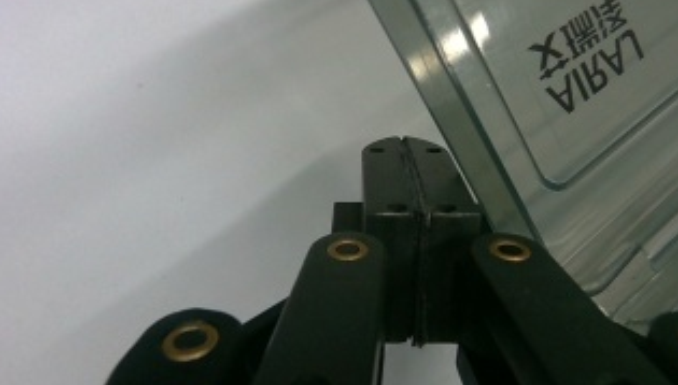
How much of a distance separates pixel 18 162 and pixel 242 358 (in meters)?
0.083

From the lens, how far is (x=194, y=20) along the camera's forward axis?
127mm

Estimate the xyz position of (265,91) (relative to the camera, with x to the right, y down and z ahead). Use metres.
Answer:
(-0.019, -0.026, 0.123)

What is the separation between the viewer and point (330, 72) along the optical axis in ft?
0.415

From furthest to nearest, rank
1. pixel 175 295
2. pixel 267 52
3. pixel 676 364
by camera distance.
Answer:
pixel 267 52, pixel 175 295, pixel 676 364

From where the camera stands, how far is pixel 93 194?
111mm

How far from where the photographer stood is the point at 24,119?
114 mm

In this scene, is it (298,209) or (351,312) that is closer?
(351,312)

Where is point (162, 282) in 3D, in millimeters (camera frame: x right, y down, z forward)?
(-39, 20, 106)

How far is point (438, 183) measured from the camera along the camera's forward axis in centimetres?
9.2

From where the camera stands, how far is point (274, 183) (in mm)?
116

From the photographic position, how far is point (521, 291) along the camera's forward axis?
66 millimetres

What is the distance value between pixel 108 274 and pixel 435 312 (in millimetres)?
72

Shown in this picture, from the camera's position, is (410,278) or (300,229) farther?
(300,229)

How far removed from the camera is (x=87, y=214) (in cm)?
10.9

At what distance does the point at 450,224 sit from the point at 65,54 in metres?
0.104

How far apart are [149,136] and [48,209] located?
0.089 feet

